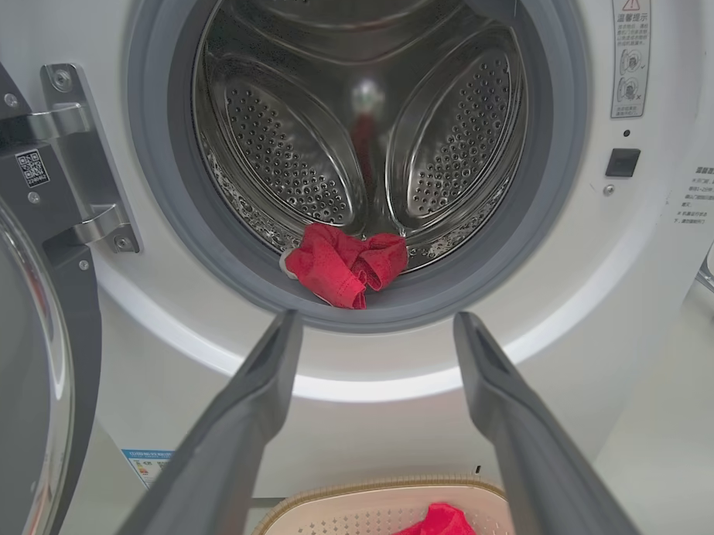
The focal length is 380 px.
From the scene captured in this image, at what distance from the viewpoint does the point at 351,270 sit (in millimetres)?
337

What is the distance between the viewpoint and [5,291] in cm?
20.2

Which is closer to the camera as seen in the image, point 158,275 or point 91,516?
point 158,275

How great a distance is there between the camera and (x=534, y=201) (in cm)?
27.9

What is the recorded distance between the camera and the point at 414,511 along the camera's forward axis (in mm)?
392

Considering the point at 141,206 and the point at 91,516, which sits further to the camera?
the point at 91,516

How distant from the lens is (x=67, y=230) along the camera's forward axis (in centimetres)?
26.3

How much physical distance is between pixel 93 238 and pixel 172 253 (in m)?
0.057

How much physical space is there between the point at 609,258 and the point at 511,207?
0.090 m

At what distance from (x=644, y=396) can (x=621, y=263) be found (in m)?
0.494

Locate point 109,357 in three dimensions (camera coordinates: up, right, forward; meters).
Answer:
(-0.082, -0.223, 0.358)

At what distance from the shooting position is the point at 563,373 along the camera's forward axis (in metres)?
0.350

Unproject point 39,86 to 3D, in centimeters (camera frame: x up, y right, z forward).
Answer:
(11.5, -20.2, 24.4)

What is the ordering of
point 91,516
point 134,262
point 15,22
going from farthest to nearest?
point 91,516 > point 134,262 > point 15,22

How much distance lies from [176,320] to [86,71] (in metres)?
0.203

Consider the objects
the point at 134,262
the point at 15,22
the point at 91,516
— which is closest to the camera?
the point at 15,22

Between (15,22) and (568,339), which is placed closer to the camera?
(15,22)

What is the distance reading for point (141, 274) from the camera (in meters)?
0.329

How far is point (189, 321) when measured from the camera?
354mm

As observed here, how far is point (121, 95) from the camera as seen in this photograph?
0.255 m

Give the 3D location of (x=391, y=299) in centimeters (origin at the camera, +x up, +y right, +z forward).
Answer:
(-2.9, 3.1, 34.6)

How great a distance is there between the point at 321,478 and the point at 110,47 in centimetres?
45.3

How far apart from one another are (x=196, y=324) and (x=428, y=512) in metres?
0.294
